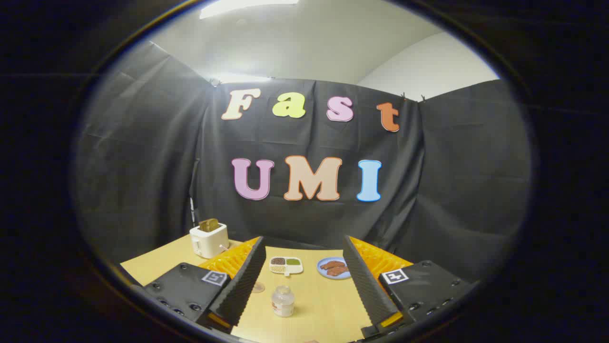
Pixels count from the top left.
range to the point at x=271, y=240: 965 mm.
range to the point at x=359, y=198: 949 mm.
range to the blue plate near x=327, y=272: 570 mm.
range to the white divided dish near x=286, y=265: 603 mm.
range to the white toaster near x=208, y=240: 545 mm.
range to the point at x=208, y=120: 976 mm.
